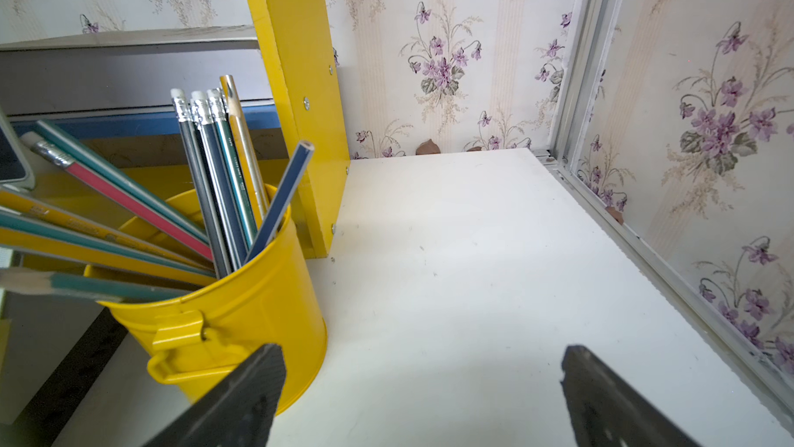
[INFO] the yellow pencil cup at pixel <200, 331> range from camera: 5.2 in
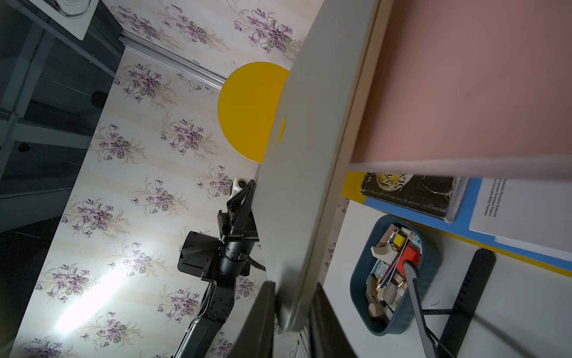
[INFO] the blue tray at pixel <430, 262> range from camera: 16.0 in
